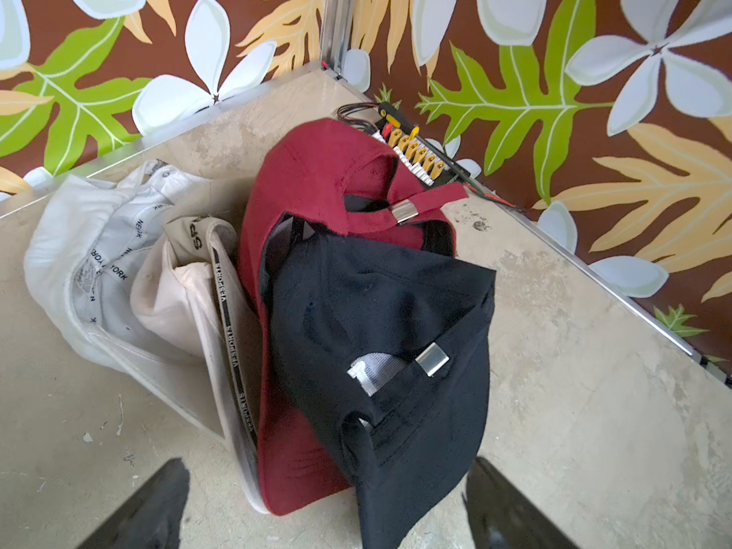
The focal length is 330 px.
**Question:** Advance the TCP 10 cm along its approach direction: would it remain short of the dark navy fabric baseball cap near x=372, y=308? Answer yes or no.
**Answer:** Yes

**Question:** is it lined up with the dark navy fabric baseball cap near x=372, y=308 within 3 cm or not
Answer yes or no.
**Answer:** No

**Question:** State the up/down offset of the red fabric cap near x=309, y=170 from the gripper's pointing line in the gripper's own frame. Measure in cm. No need to be exact.
**Answer:** up: 6

**Question:** Should you shift left or right to be lined up with the red fabric cap near x=309, y=170?
**Answer:** left

**Question:** How far to go forward till I'm level with the red fabric cap near x=309, y=170 (cm)? No need to be exact. Leave out the unit.
**Answer:** 15

